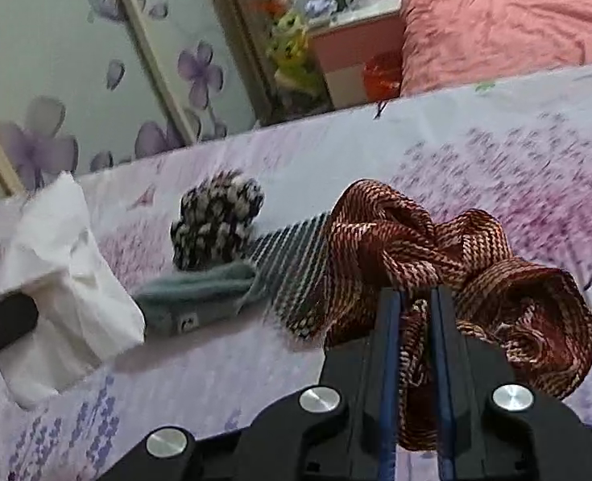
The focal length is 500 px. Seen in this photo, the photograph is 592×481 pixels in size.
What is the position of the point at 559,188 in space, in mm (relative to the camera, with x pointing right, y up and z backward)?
(172, 32, -293)

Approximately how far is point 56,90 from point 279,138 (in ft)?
3.35

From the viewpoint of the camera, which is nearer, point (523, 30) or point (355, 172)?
point (355, 172)

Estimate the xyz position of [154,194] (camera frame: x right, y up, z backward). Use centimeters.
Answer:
(-15.1, 4.4, -50.9)

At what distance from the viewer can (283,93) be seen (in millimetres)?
2273

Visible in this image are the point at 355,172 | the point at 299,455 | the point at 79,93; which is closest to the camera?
the point at 299,455

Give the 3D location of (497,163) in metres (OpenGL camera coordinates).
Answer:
(0.147, 0.056, -0.341)

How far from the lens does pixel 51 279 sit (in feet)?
0.66

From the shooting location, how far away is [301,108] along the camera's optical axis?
89.72 inches

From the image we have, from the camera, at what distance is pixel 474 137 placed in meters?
0.38

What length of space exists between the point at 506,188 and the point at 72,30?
1.39 meters

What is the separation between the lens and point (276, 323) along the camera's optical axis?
0.992ft

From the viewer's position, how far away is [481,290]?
0.12 m

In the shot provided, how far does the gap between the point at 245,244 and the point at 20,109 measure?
104.8 cm

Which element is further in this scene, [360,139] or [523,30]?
[523,30]

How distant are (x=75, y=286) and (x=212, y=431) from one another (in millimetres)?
110

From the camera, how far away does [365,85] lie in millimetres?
1836

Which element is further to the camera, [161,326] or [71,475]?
[161,326]

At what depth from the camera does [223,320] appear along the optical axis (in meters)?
0.32

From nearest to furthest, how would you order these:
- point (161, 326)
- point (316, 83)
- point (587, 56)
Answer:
point (161, 326) < point (587, 56) < point (316, 83)

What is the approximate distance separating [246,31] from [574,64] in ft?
5.50

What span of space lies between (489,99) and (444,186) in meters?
0.14

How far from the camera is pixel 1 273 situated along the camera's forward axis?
19.4cm
